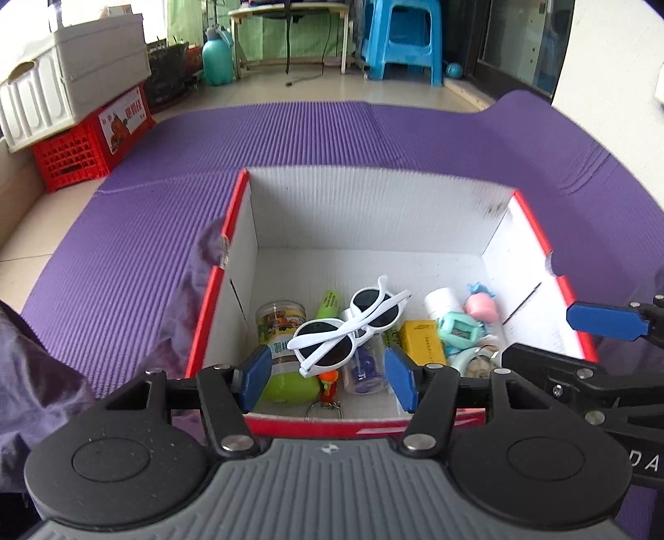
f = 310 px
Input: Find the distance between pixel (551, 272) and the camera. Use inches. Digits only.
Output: 8.6
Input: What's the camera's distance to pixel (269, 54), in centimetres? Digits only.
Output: 128.7
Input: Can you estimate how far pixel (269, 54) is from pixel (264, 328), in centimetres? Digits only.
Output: 159.8
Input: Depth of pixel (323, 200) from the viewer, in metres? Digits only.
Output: 0.291
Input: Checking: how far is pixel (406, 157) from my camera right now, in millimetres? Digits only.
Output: 562
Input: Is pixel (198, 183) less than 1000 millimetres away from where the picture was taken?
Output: Yes.
